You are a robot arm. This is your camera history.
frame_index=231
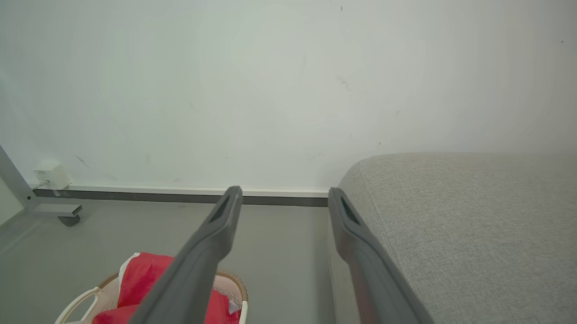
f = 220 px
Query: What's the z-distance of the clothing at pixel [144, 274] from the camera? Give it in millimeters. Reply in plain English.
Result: Approximately 432 mm.
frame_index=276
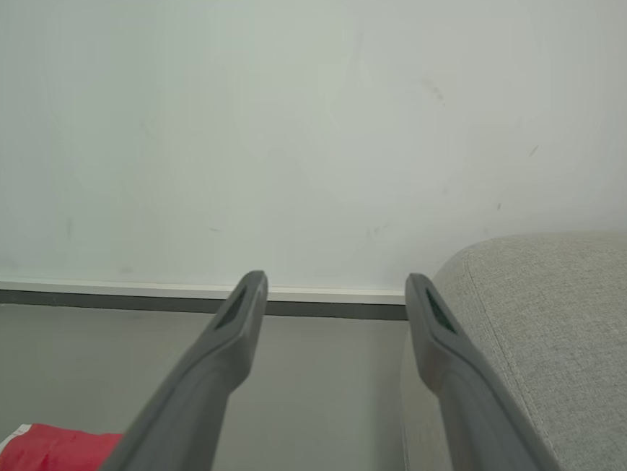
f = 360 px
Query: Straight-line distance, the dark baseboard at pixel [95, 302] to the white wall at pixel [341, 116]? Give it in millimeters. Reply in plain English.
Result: ~649 mm
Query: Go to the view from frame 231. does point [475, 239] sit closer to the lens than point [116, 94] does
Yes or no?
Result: yes
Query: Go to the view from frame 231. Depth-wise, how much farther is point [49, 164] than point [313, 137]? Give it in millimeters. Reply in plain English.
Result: About 109 mm further away.
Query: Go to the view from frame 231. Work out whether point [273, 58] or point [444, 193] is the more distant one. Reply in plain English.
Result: Looks like point [273, 58].
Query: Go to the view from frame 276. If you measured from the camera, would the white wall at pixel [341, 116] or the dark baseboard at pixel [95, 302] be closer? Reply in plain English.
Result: the white wall
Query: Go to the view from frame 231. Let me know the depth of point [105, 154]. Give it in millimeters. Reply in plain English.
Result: About 760 mm.
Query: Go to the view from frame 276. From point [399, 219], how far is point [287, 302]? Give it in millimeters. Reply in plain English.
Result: 280 mm or so.
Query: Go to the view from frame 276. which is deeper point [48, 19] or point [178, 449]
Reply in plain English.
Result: Point [48, 19] is more distant.
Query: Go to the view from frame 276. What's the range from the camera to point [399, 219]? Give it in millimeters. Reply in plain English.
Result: Depth: 593 mm.
